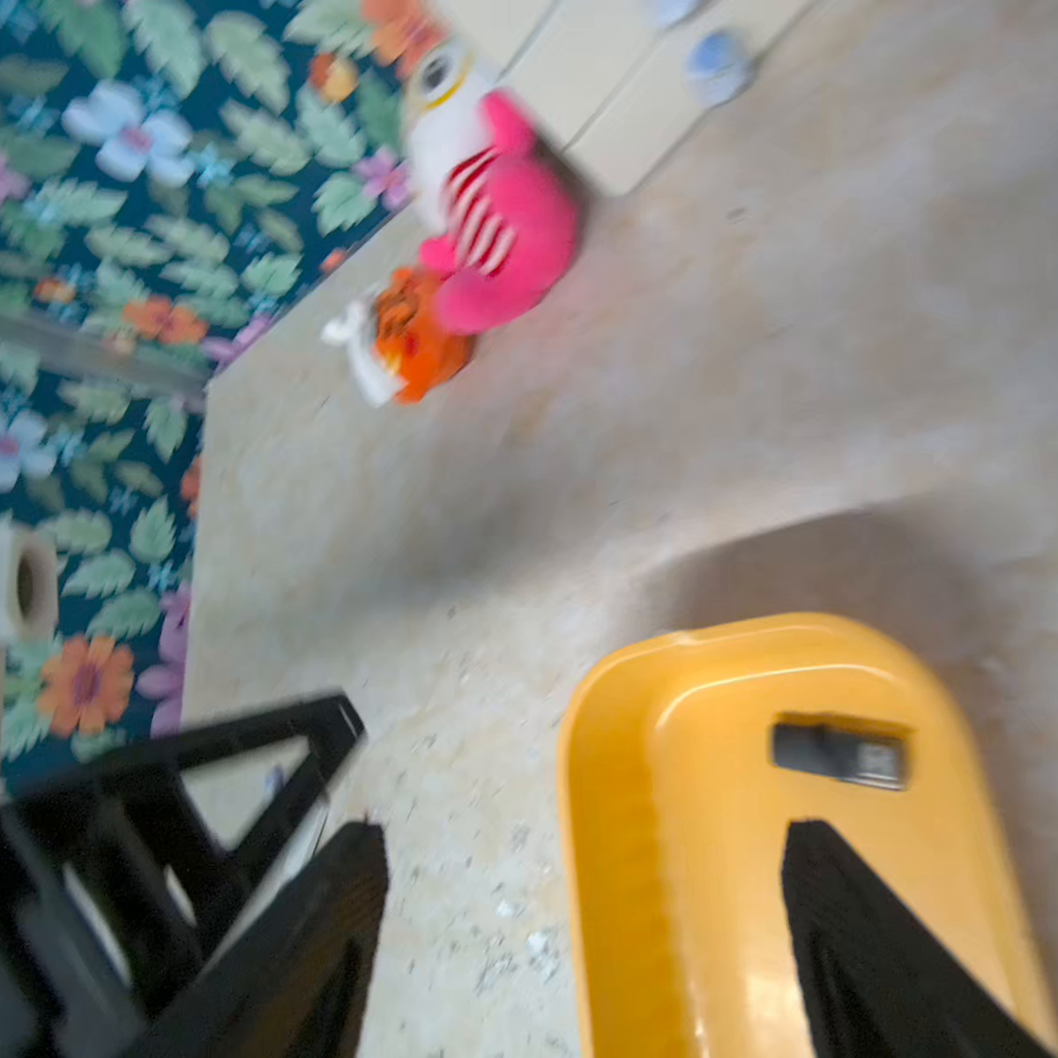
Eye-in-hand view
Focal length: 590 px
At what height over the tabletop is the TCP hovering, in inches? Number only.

7.9

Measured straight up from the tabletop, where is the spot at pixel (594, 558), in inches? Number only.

0.0

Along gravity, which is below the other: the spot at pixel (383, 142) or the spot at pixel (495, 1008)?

spot at pixel (495, 1008)

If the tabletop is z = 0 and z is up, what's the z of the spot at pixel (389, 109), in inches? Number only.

1.6

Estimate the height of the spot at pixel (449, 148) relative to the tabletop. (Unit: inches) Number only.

3.5

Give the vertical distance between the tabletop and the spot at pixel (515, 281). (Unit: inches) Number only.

1.4

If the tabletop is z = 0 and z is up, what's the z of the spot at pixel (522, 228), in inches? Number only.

2.0

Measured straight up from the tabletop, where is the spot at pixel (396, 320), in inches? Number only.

2.3

